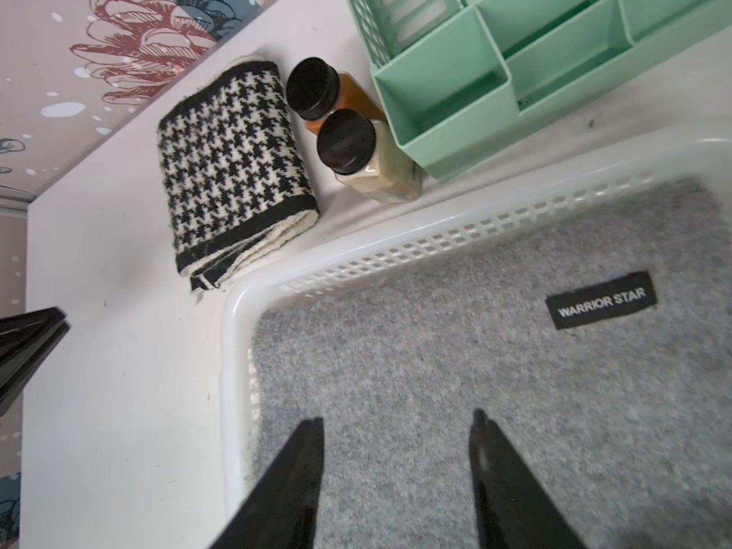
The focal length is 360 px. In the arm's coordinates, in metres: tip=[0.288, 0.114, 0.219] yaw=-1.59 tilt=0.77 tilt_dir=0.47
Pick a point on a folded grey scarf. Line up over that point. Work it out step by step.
Folded grey scarf: pixel (488, 359)
Going straight down, the gripper lands at: (485, 369)
Offset right in the picture ≈ 0.001 m
Offset up in the picture ≈ 0.006 m
Picture right, in the arm's axes = (cos(yaw), sin(yaw)) = (cos(-1.59), sin(-1.59)) = (-0.019, -1.000)
Picture up, in the arm's axes = (-sin(yaw), cos(yaw)) = (1.000, -0.019)
Move = offset right × picture right + offset up × picture up = 0.001 × (-0.019, -1.000) + 0.006 × (1.000, -0.019) = (0.006, -0.001) m
Goal = tip + move = (0.288, 0.114) + (0.006, -0.001) = (0.294, 0.113) m
Distance to move = √(0.006² + (-0.001)²) = 0.006 m
Lined up already (within 0.02 m)? 0.006 < 0.02, so yes
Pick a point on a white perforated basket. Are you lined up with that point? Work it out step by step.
White perforated basket: pixel (236, 359)
Going straight down, the gripper lands at: (485, 369)
Offset right in the picture ≈ -0.179 m
Offset up in the picture ≈ -0.002 m
Picture right, in the arm's axes = (cos(yaw), sin(yaw)) = (cos(-1.59), sin(-1.59)) = (-0.019, -1.000)
Picture up, in the arm's axes = (-sin(yaw), cos(yaw)) = (1.000, -0.019)
Move = offset right × picture right + offset up × picture up = -0.179 × (-0.019, -1.000) + (-0.002) × (1.000, -0.019) = (0.001, 0.179) m
Goal = tip + move = (0.288, 0.114) + (0.001, 0.179) = (0.289, 0.293) m
Distance to move = √(0.001² + 0.179²) = 0.179 m
Lined up (within 0.02 m)? 0.179 ≥ 0.02, so no
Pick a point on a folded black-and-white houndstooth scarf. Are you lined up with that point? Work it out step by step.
Folded black-and-white houndstooth scarf: pixel (236, 162)
Going straight down, the gripper lands at: (485, 369)
Offset right in the picture ≈ -0.259 m
Offset up in the picture ≈ 0.176 m
Picture right, in the arm's axes = (cos(yaw), sin(yaw)) = (cos(-1.59), sin(-1.59)) = (-0.019, -1.000)
Picture up, in the arm's axes = (-sin(yaw), cos(yaw)) = (1.000, -0.019)
Move = offset right × picture right + offset up × picture up = -0.259 × (-0.019, -1.000) + 0.176 × (1.000, -0.019) = (0.181, 0.256) m
Goal = tip + move = (0.288, 0.114) + (0.181, 0.256) = (0.469, 0.370) m
Distance to move = √(0.181² + 0.256²) = 0.314 m
Lined up (within 0.02 m)? 0.314 ≥ 0.02, so no
